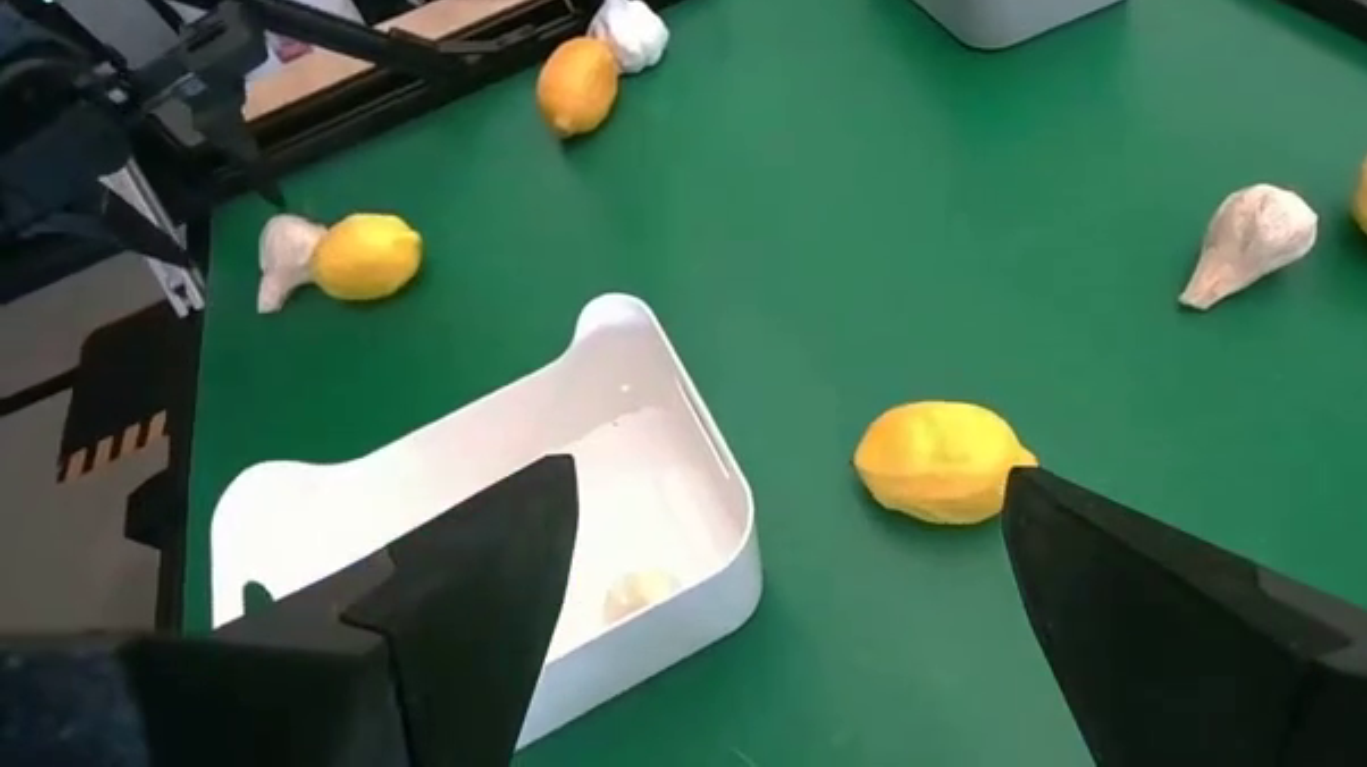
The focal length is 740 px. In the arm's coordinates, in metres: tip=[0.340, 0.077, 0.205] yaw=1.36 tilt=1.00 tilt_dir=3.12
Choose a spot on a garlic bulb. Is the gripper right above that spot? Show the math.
Garlic bulb: pixel (1259, 241)
Where the gripper would land: (913, 722)
Offset right in the picture: about 0.179 m
Offset up in the picture: about 0.186 m
Picture right, in the arm's axes = (cos(yaw), sin(yaw)) = (cos(1.36), sin(1.36)) = (0.209, 0.978)
Picture up, in the arm's axes = (-sin(yaw), cos(yaw)) = (-0.978, 0.209)
Move = offset right * picture right + offset up * picture up = 0.179 * (0.209, 0.978) + 0.186 * (-0.978, 0.209) = (-0.144, 0.214) m
New position = tip + move = (0.340, 0.077) + (-0.144, 0.214) = (0.196, 0.291) m
Distance to move = sqrt((-0.144)^2 + 0.214^2) = 0.258 m
Lined up (within 0.02 m)? 0.258 >= 0.02, so no
